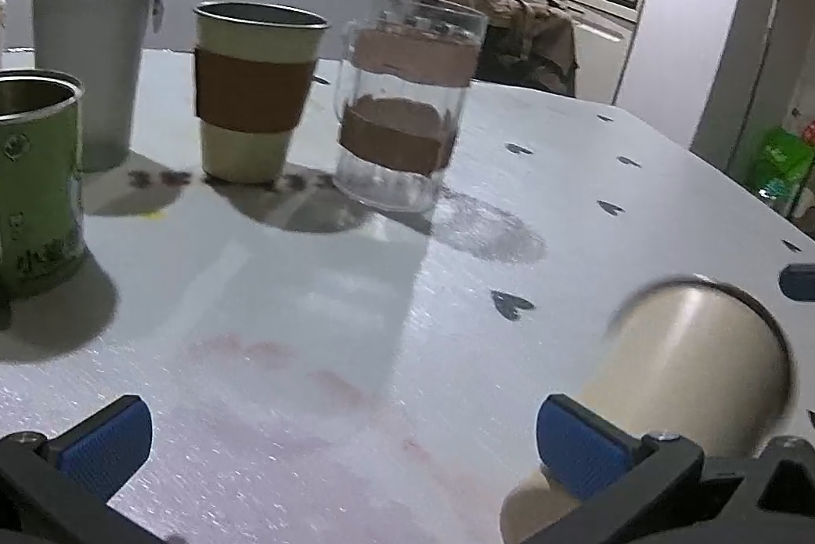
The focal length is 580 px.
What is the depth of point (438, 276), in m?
0.309
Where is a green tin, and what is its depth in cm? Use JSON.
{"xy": [3, 132], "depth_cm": 19.3}
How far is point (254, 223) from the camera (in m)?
0.322
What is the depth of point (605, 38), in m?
2.036
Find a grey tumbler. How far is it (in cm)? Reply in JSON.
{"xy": [91, 23], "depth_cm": 28.9}
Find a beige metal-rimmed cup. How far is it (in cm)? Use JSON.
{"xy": [256, 55], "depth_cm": 31.3}
